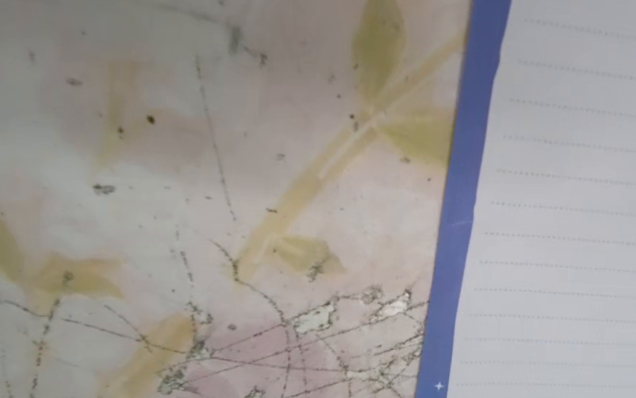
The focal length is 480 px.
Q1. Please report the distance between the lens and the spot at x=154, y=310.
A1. Around 15.9 cm.

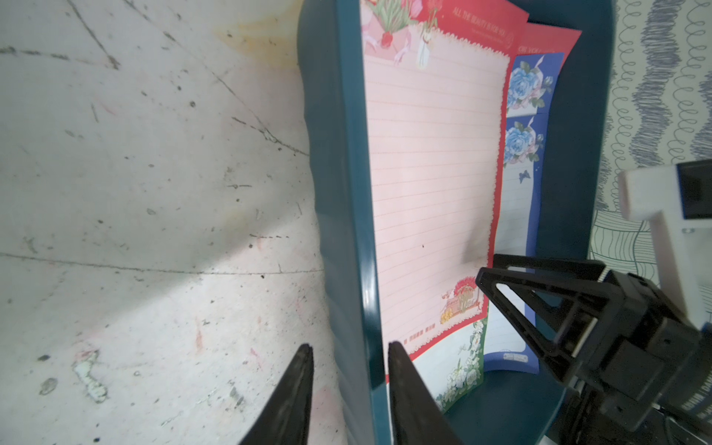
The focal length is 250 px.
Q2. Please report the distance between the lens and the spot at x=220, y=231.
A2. Around 12.3 cm.

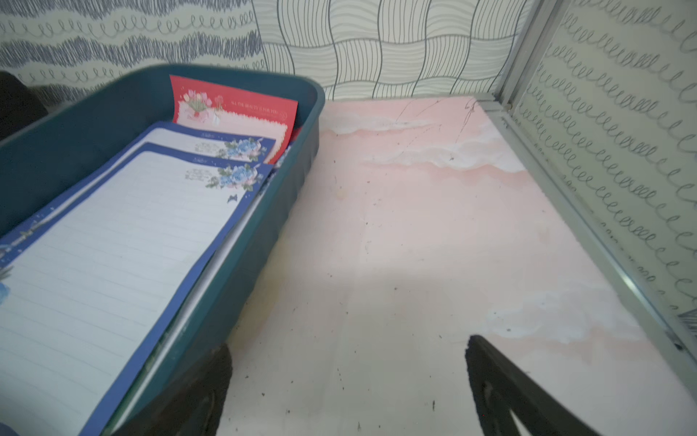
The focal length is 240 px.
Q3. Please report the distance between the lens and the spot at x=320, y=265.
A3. Around 21.2 cm.

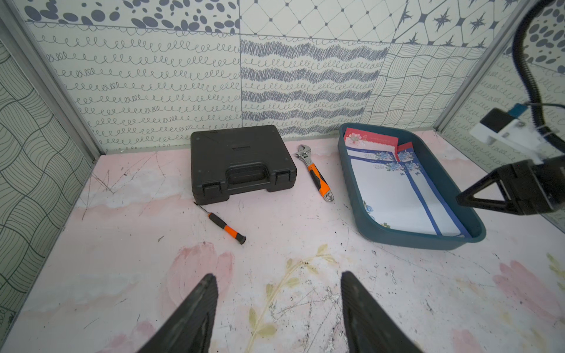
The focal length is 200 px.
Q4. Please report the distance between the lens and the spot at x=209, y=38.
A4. Around 43.3 cm.

